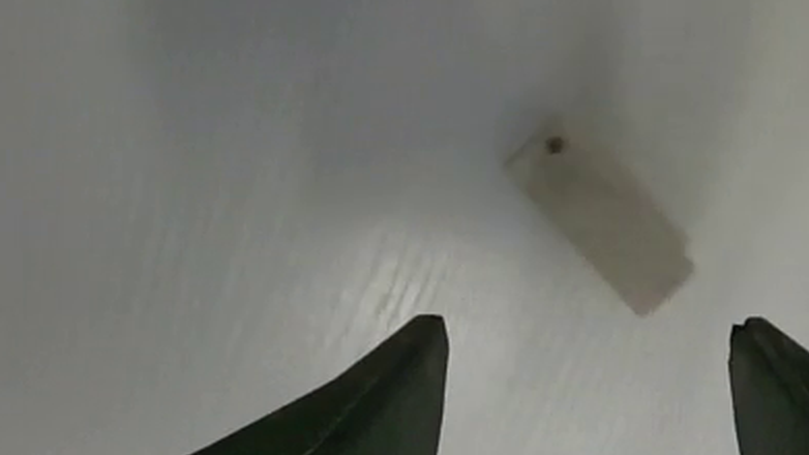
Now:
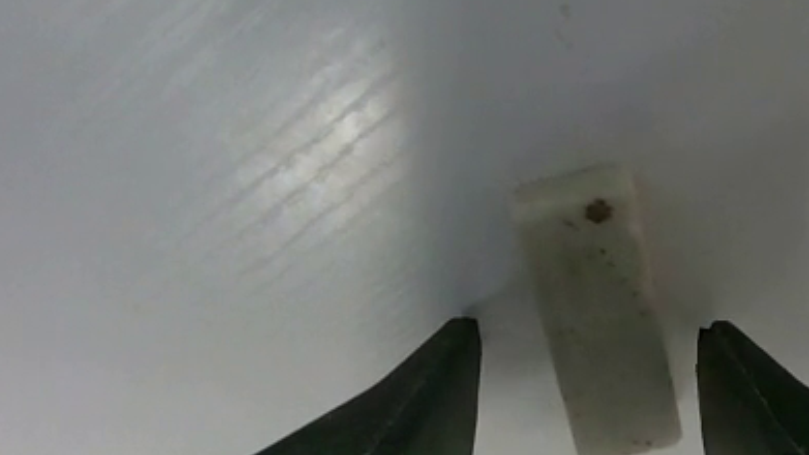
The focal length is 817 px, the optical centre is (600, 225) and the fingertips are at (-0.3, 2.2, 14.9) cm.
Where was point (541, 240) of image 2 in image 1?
[531, 183]
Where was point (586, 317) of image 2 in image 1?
[589, 214]
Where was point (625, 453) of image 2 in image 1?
[663, 295]
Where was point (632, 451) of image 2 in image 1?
[668, 291]
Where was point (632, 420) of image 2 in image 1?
[659, 269]
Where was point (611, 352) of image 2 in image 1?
[619, 229]
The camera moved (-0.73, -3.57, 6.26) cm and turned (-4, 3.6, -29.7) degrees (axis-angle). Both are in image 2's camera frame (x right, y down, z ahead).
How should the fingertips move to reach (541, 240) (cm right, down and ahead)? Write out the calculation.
Match in image 1: (531, 183)
Lens distortion: small
Without the rotation = (531, 183) rotated by (4, -3.6, 29.7) degrees = (526, 85)
Shift in y = 85 − 240 = -155 px
Pixels from centre = 85 − 225 = -140 px
Depth = (focal length × move down − pixels from centre × move ahead) / shift = (817 × (-3.57) − (-140) × 6.26) / (-155) = (-2916.69 − (-876.4)) / (-155) = -2040.29 / (-155) = 13.2 cm
Right of the camera = (x − centre x) × depth / focal length = (541 − 600) × 13.2 / 817 = -1.0 cm
Down from the camera = (y − centre y) × depth / focal length = (240 − 225) × 13.2 / 817 = 0.2 cm
From the fingertips = (right, down, depth) − fingertips = (-1.0, 0.2, 13.2) − (-0.3, 2.2, 14.9) = (-0.7, -2.0, -1.7) cm
Between the fingers? no
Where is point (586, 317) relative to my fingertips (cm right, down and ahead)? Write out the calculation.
Match in image 1: (589, 214)
Lens distortion: small
Without the rotation = (589, 214) rotated by (4, -3.6, 29.7) degrees = (561, 142)
Shift in y = 142 − 317 = -175 px
Pixels from centre = 142 − 225 = -83 px
Depth = (focal length × move down − pixels from centre × move ahead) / shift = (817 × (-3.57) − (-83) × 6.26) / (-175) = (-2916.69 − (-519.58)) / (-175) = -2397.11 / (-175) = 13.7 cm
Right of the camera = (x − centre x) × depth / focal length = (586 − 600) × 13.7 / 817 = -0.2 cm
Down from the camera = (y − centre y) × depth / focal length = (317 − 225) × 13.7 / 817 = 1.5 cm
From the fingertips = (right, down, depth) − fingertips = (-0.2, 1.5, 13.7) − (-0.3, 2.2, 14.9) = (0.1, -0.7, -1.2) cm
Between the fingers? maybe
